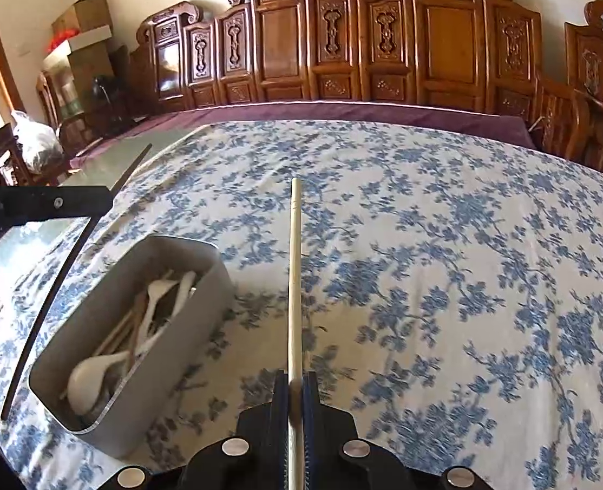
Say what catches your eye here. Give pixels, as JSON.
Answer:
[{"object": "pale wooden chopstick", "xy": [294, 282]}, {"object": "grey metal utensil box", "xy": [167, 314]}]

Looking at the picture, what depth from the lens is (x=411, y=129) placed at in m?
0.62

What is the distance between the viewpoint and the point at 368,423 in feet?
0.68

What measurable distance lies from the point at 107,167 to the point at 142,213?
425mm

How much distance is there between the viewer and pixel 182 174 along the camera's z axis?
0.59 meters

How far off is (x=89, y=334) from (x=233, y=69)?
1495mm

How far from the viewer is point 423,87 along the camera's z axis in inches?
43.68

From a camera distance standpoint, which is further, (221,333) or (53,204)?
(221,333)

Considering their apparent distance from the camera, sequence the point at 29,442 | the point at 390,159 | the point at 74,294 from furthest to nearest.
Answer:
the point at 390,159 > the point at 74,294 > the point at 29,442

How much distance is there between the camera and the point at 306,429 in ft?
0.27

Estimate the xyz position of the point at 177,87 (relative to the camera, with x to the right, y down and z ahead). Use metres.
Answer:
(-0.666, -0.897, 1.620)

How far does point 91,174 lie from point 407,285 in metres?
0.87

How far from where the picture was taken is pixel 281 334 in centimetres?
28.0

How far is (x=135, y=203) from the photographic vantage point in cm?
52.7

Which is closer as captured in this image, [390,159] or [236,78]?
[390,159]

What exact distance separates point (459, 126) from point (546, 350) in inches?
35.00

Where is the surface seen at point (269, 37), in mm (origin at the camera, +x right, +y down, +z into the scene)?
(-133, -945, 1286)

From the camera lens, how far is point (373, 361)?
9.67 inches
